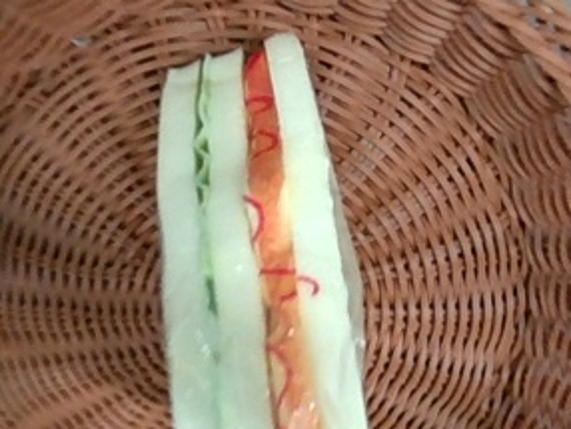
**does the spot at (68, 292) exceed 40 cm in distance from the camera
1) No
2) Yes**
1) No

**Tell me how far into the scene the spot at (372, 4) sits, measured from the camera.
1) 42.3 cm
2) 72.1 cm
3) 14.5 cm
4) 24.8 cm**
4) 24.8 cm

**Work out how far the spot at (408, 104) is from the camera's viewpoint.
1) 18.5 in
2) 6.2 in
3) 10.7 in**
3) 10.7 in

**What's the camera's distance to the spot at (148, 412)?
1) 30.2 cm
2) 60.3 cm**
1) 30.2 cm

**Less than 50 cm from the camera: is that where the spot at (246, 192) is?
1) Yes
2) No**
1) Yes

